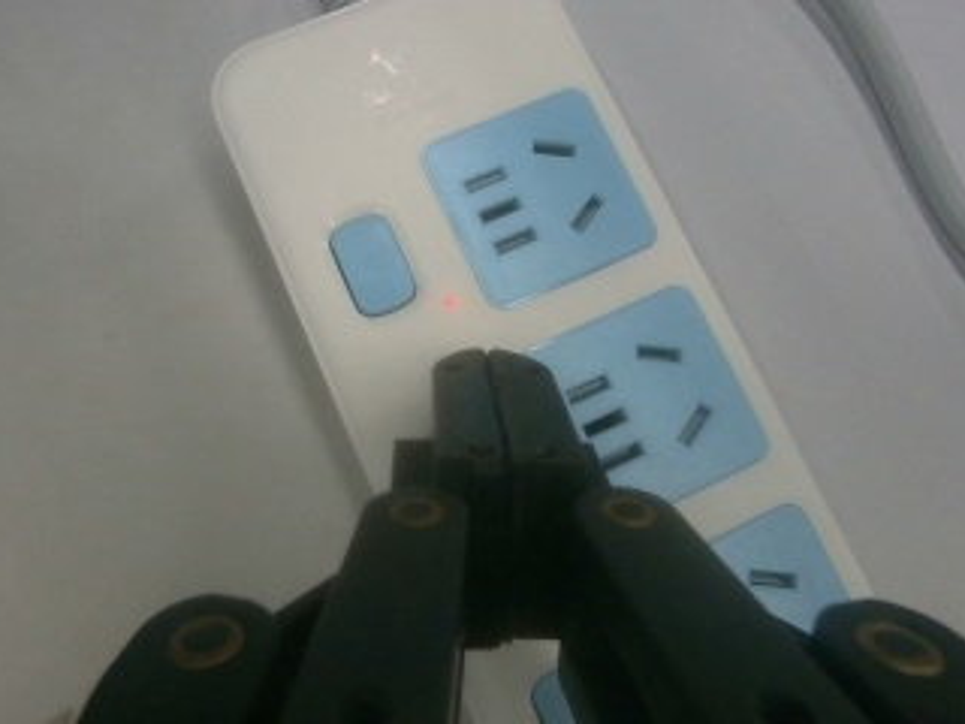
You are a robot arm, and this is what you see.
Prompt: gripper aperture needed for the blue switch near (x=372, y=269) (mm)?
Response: 11 mm

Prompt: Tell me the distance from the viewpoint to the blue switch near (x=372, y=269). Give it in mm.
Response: 116 mm

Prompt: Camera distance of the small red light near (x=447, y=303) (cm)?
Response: 11.6 cm

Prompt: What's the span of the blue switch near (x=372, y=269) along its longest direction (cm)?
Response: 1.8 cm

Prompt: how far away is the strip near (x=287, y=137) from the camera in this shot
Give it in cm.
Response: 12.0 cm

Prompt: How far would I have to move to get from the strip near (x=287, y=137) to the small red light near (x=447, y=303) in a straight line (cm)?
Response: 4.3 cm

